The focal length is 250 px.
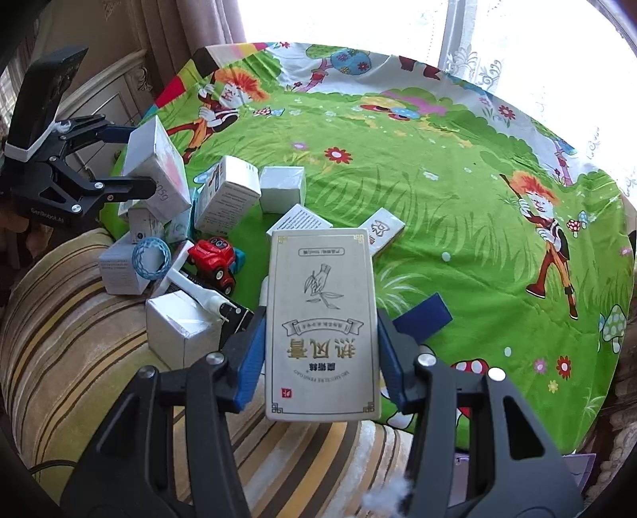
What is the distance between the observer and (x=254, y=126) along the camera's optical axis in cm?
36.3

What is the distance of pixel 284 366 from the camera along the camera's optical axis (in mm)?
97

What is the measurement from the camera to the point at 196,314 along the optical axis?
13.6cm

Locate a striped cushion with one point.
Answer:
(80, 339)

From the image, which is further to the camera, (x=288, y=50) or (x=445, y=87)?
(x=288, y=50)

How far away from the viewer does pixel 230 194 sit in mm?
199

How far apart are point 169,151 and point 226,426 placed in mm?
210

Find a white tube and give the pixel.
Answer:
[195, 291]

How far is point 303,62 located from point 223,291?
56.0 cm

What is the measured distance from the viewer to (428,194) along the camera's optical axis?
0.272m

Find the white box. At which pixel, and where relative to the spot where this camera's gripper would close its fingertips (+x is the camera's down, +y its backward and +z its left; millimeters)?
(159, 171), offset (-92, -16, 121)

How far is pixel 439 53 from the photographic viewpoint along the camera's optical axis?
42.7 centimetres

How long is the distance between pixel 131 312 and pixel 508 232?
1.348 ft

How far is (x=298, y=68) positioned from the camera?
1.532 ft

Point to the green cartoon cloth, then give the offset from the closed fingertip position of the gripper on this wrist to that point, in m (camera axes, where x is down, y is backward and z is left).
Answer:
[438, 179], offset (-0.126, -0.159, -0.152)

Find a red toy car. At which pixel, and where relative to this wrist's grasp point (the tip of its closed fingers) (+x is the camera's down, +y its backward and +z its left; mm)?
(211,259), offset (-27, -46, 86)

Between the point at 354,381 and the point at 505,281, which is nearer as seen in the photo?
the point at 354,381

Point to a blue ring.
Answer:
[151, 259]

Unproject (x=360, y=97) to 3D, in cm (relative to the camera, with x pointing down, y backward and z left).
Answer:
(-30.0, -42.1, -7.7)

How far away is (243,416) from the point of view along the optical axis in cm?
11.6

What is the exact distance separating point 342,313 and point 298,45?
2.245 ft

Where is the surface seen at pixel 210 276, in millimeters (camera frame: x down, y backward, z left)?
(23, -180, 89)

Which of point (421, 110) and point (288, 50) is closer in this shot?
point (421, 110)
